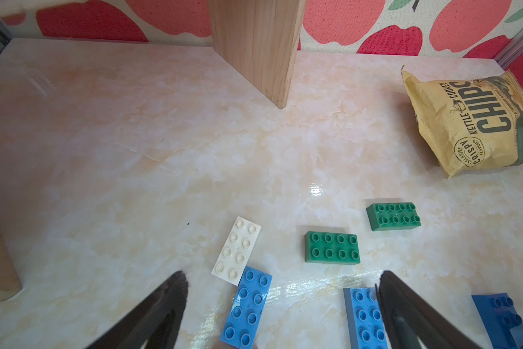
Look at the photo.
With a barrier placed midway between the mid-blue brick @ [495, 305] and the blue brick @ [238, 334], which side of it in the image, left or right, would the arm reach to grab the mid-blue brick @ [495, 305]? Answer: Right
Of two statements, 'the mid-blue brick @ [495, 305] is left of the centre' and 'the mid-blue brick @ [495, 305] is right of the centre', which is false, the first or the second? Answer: The first
